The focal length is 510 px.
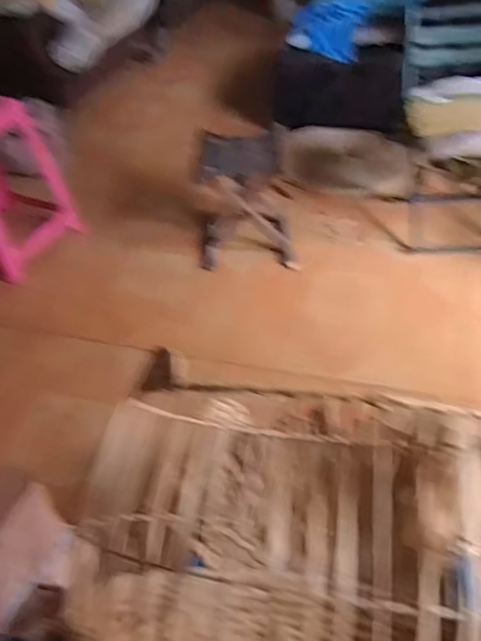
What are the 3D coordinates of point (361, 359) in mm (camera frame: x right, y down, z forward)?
(314, 101, 1308)

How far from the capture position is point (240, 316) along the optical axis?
4.700ft

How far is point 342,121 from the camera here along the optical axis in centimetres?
202.4

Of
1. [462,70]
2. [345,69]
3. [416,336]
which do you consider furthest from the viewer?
[345,69]

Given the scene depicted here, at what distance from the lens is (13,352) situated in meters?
1.244

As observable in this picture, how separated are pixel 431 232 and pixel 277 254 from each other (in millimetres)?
510

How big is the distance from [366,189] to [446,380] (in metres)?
0.748

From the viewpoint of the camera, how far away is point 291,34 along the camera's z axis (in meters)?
2.031

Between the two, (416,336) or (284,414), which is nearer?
(284,414)

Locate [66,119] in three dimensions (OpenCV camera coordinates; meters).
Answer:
(-0.775, -0.895, 2.262)

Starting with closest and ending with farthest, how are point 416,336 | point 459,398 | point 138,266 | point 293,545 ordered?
point 293,545, point 459,398, point 416,336, point 138,266

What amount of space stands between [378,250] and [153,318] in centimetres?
68.9

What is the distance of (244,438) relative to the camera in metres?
0.858

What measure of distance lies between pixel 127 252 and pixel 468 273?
3.649 ft

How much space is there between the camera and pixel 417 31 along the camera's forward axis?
4.573ft

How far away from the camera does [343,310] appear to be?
1375mm

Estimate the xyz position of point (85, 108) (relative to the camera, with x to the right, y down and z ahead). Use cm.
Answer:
(-72.4, -99.6, 237.6)

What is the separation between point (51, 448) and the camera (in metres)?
1.216

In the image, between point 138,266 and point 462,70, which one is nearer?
point 462,70

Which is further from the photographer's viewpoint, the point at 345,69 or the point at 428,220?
the point at 345,69

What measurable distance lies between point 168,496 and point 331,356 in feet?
2.124

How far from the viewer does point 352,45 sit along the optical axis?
1940 mm

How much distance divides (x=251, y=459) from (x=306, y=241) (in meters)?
0.847
